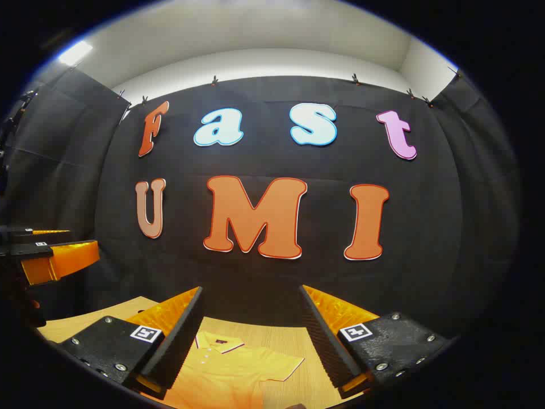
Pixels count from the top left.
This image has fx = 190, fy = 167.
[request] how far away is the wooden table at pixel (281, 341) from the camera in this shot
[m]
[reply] 0.497 m.
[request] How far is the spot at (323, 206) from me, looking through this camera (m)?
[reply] 0.607 m.
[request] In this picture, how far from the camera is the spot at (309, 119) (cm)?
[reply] 68.1 cm.
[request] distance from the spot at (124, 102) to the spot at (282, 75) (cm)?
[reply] 96.9 cm.
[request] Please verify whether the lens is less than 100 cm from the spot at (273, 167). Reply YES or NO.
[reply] YES.
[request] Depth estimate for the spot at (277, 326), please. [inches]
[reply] 24.0 in.
